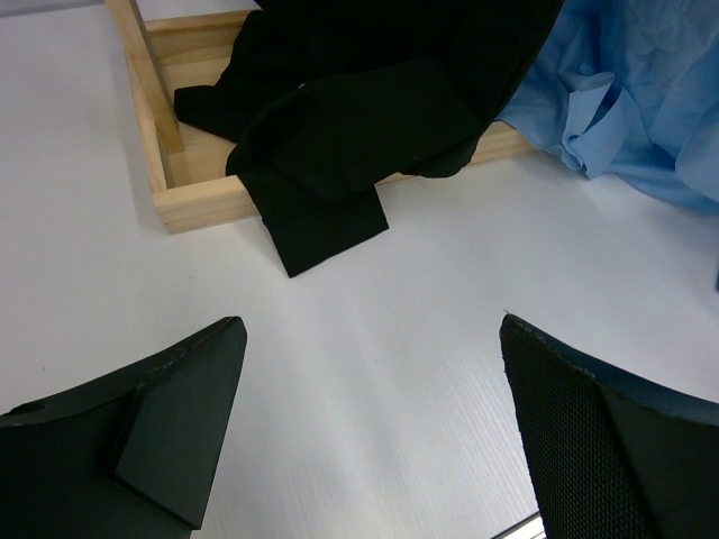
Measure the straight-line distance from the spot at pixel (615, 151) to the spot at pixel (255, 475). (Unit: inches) 19 inches
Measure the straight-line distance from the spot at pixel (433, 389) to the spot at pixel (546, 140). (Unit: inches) 11 inches
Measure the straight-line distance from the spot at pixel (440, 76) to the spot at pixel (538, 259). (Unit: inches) 9 inches
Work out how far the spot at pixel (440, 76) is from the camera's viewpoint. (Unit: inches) 12 inches
